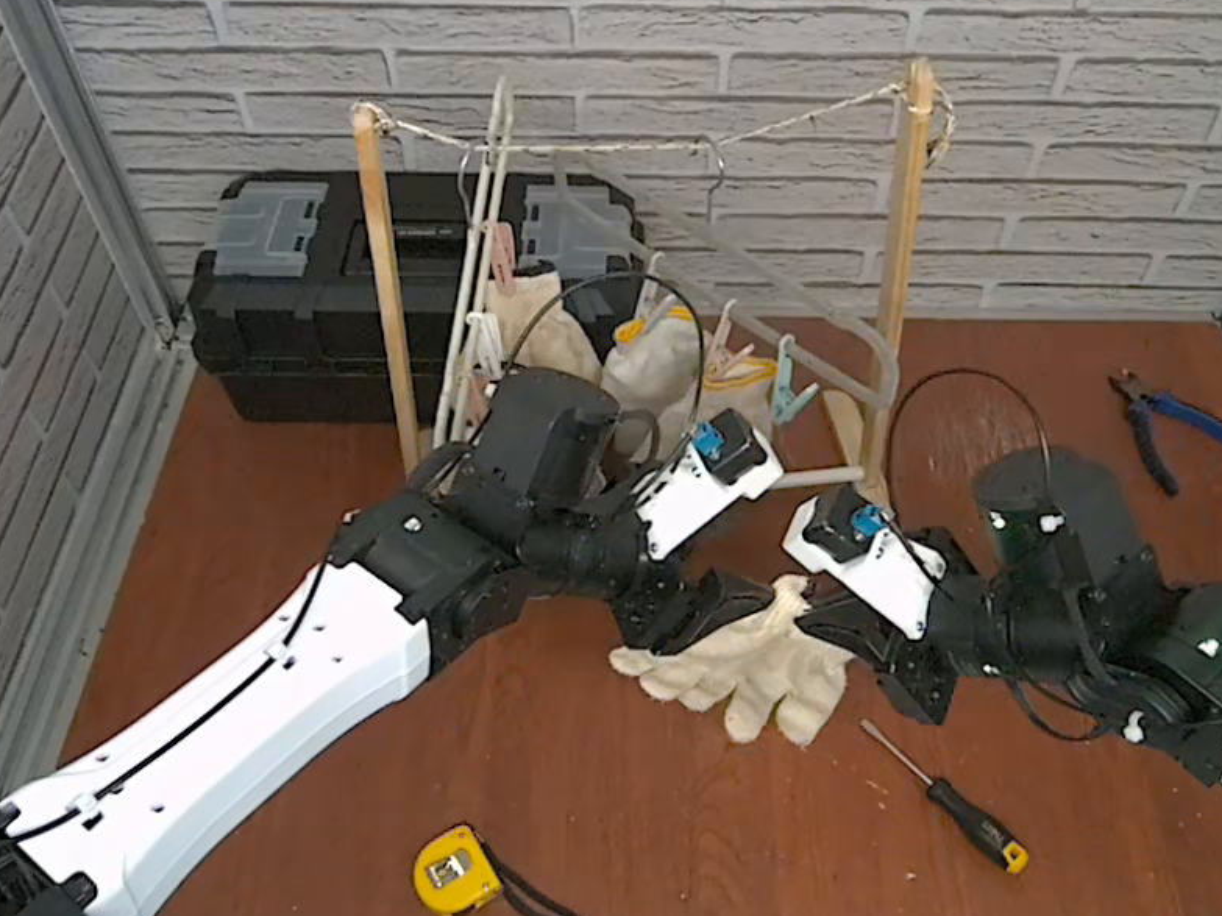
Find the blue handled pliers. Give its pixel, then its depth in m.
(1144, 404), 1.147 m
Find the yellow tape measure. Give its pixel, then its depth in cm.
(456, 869), 83.2 cm
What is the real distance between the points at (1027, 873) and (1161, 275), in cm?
68.7
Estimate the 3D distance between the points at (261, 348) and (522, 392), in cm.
53.9
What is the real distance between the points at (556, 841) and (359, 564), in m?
0.429
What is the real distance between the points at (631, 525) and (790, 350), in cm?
23.5
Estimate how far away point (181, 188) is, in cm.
115.1
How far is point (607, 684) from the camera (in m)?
0.955
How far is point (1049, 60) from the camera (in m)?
1.040
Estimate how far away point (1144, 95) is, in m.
1.068
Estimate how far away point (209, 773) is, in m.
0.456
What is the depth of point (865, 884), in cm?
85.9
